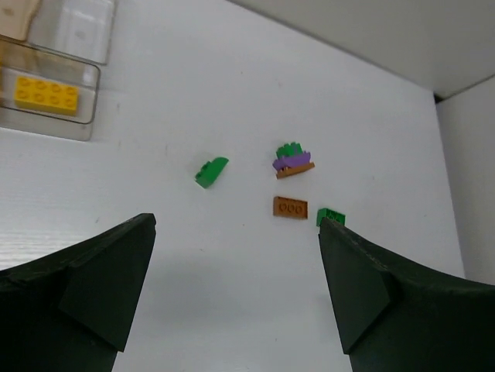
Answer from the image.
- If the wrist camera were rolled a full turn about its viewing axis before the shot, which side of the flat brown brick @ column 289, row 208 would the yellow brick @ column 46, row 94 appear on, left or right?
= left
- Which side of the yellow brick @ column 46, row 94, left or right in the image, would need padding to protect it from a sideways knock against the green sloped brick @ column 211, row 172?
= right
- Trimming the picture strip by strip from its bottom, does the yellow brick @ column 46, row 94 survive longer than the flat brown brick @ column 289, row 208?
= yes
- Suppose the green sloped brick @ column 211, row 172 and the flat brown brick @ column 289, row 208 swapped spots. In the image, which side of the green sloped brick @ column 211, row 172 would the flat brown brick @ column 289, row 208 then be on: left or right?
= left
